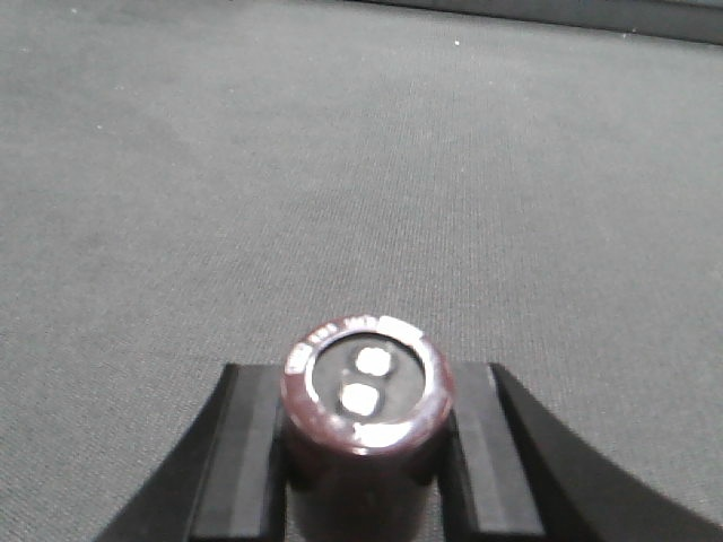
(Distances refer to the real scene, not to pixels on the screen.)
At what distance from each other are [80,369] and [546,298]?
0.722 feet

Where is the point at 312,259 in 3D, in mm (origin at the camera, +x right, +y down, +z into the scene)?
(-25, 3, 299)

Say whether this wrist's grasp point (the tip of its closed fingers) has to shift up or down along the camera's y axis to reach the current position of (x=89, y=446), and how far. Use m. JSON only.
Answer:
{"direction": "down", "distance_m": 0.040}

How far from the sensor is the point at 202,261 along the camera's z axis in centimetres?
28.9

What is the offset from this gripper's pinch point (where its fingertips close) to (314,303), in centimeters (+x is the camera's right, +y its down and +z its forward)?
(-2.2, -0.6, 15.2)

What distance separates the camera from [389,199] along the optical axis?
1.153 ft

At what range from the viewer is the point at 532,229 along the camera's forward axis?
1.116ft

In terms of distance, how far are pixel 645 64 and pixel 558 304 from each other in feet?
1.397

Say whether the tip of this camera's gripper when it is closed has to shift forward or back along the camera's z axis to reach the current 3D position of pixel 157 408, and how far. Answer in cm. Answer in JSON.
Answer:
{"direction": "forward", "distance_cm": 9.9}

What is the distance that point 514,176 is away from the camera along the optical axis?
1.273 feet

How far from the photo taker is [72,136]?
0.368m

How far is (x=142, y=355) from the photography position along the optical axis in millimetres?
239

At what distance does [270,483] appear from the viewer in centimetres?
9.0

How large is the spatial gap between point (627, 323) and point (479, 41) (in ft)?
1.359

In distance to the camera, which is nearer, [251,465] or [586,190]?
[251,465]

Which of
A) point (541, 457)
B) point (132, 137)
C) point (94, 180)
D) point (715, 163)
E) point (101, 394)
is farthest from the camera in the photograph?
point (715, 163)

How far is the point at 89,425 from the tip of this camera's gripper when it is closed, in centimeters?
14.0

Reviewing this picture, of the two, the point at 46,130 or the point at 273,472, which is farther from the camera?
the point at 46,130

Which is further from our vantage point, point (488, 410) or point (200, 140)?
point (200, 140)

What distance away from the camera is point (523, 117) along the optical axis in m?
0.465

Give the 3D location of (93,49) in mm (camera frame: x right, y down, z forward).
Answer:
(-224, -172, 476)

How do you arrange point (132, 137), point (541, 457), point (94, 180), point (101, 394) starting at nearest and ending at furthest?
point (541, 457)
point (101, 394)
point (94, 180)
point (132, 137)

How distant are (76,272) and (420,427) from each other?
23.4cm

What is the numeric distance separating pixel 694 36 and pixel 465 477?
74.2 cm

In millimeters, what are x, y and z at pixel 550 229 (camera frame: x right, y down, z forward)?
(116, -14, 342)

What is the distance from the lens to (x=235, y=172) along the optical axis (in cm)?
35.6

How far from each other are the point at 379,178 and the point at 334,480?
0.289m
